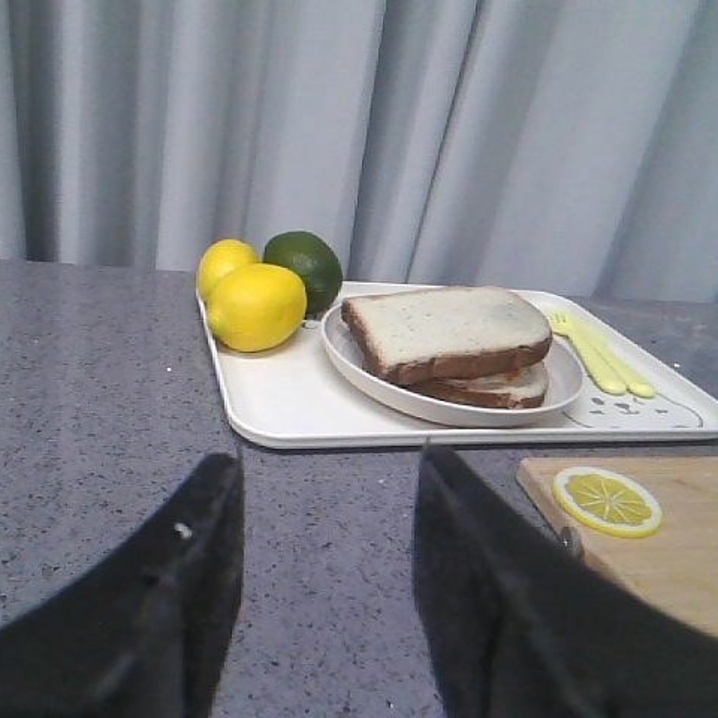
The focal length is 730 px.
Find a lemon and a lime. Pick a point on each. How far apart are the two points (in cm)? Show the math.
Lemon: at (258, 302), depth ≈ 52.2 cm
Lime: at (298, 250), depth ≈ 61.0 cm
Offset in the image plane ≈ 5.3 cm
Depth offset = 61.0 - 52.2 = 8.8 cm
Total distance = √(offset in the image plane² + depth offset²) = √(5.3² + 8.8²) = 10.3 cm
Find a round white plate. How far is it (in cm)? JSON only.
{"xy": [563, 367], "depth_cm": 56.7}
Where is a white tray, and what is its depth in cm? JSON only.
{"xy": [287, 400], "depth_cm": 49.3}
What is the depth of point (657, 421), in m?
0.548
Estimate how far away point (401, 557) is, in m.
0.370
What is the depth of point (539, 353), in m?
0.509
